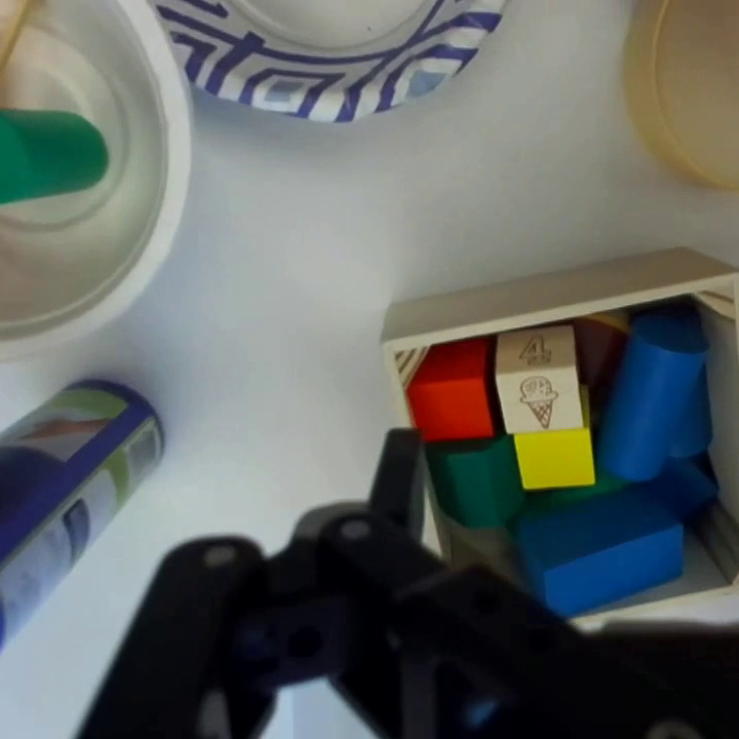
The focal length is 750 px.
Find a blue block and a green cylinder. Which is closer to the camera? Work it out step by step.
Blue block: pixel (597, 545), depth ≈ 29.4 cm
Green cylinder: pixel (9, 155), depth ≈ 23.2 cm
Depths: 23.2 < 29.4
Closer: green cylinder
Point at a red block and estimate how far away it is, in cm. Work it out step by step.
Position in the image: (448, 391)
Edges: (406, 391), (488, 389)
Size in pixels = √((488 − 406)² + (391 − 389)²) = 82 px
Physical size ≈ 3.1 cm
Depth = focal length × physical size ÷ size in pixels = 750 × 3.1 ÷ 82 = 28.4 cm
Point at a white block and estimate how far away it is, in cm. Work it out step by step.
Position in the image: (534, 352)
Edges: (495, 385), (577, 375)
Size in pixels = √((577 − 495)² + (385 − 375)²) = 83 px
Physical size ≈ 3.0 cm
Depth = focal length × physical size ÷ size in pixels = 750 × 3.0 ÷ 83 = 27.1 cm
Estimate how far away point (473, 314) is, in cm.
27.8
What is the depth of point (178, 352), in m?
0.321
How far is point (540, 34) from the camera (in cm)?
29.5
